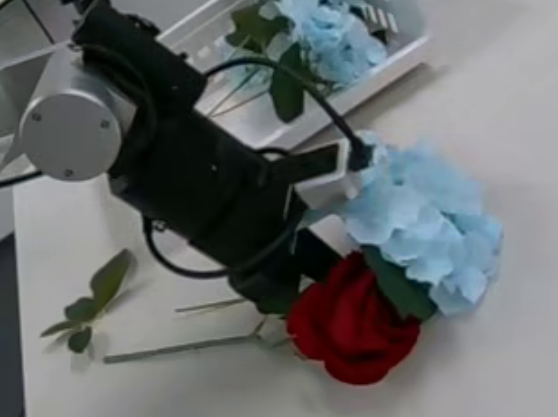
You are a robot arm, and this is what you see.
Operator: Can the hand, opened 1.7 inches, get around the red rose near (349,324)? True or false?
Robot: false
